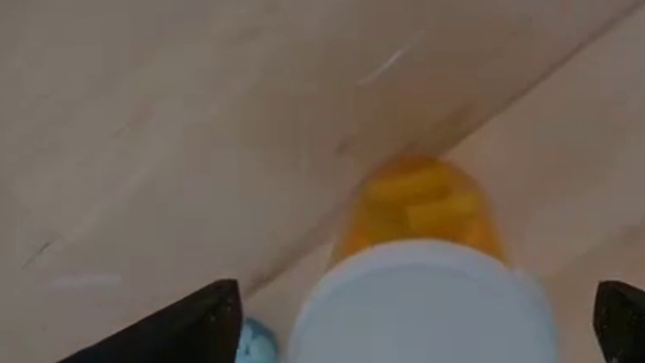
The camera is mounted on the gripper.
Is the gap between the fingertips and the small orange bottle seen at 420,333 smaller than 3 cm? Yes.
